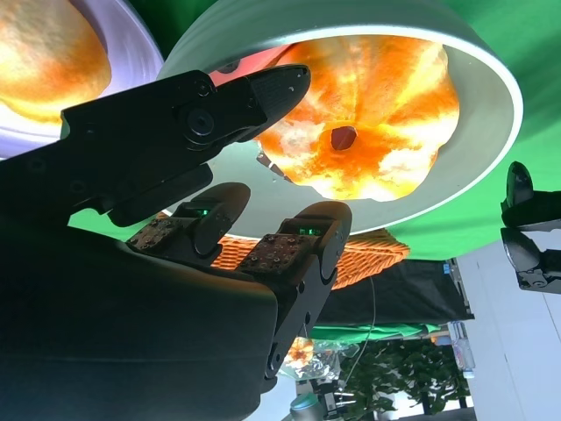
Operator: How far is the spot at (346, 160) beyond the spot at (202, 355) as seen from the camera? A rough figure will do.
Robot: The spot at (346, 160) is farther by 138 mm.
Operator: the spot at (543, 346) further than 5000 mm from cam
Answer yes or no.
Robot: no
Operator: Give an estimate of the distance between the spot at (202, 355) and the spot at (543, 346). A rough figure will do.
Robot: Approximately 2566 mm.
Operator: is the spot at (195, 56) further away than 80 mm from cam
Answer yes or no.
Robot: yes
Operator: Estimate how far the spot at (377, 132) lies from the spot at (536, 37) in the physical scene. A rough figure will do.
Robot: About 148 mm.
Operator: How far does the spot at (536, 37) lie from the point of view of this shot? A rough figure will do.
Robot: Somewhere near 227 mm.
